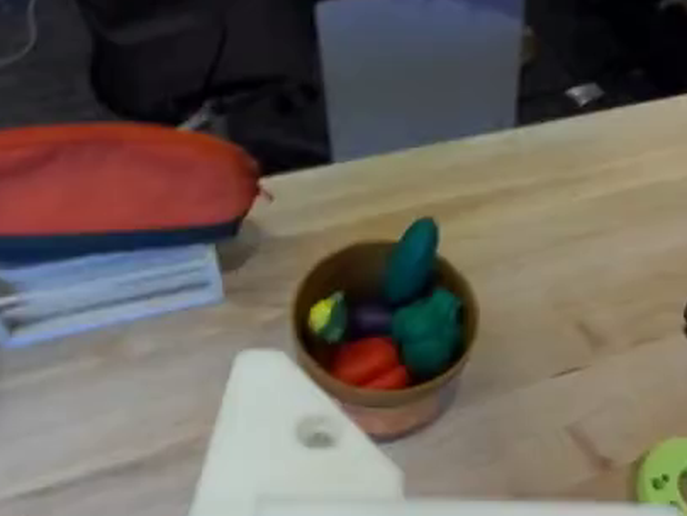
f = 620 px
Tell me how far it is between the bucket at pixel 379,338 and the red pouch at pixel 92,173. The distance is about 10.1 inches.
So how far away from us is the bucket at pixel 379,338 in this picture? Estimated at 19.0 inches.
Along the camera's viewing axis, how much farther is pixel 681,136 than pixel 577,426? Roughly 9.6 inches.
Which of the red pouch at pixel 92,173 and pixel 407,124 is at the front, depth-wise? the red pouch at pixel 92,173
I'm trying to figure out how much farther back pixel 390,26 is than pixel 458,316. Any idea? Around 43.7 inches deeper.
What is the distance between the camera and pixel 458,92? About 70.1 inches.
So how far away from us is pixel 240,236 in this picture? Close to 24.8 inches.
